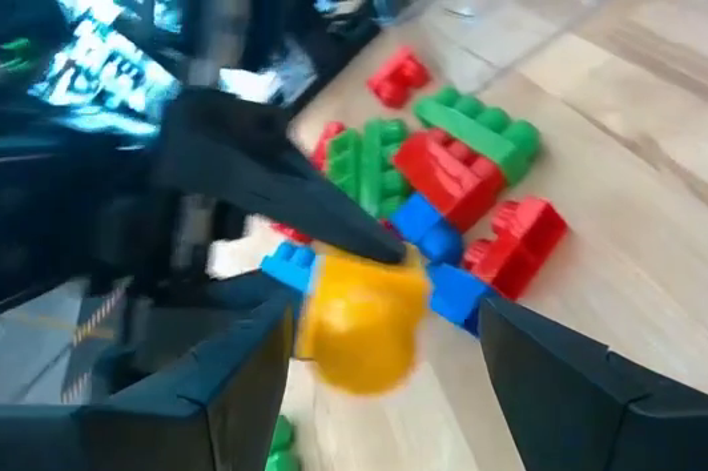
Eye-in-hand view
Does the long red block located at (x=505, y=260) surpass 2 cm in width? yes
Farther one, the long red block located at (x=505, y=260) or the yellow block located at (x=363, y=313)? the long red block
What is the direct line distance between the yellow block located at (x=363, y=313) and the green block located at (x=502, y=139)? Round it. 25 cm
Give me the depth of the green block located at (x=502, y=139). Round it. 32 cm
